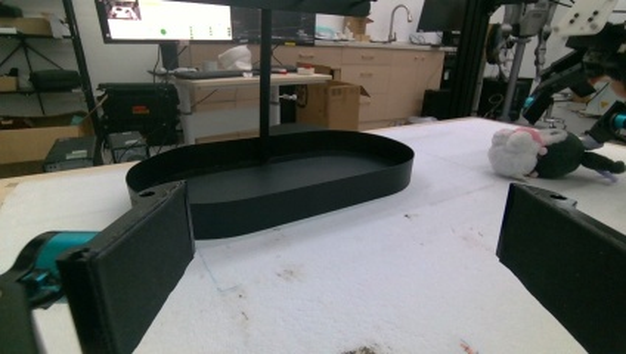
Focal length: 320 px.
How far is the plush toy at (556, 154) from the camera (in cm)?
36.8
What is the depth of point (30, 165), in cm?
195.1
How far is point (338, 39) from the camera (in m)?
2.762
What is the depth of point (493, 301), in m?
0.183
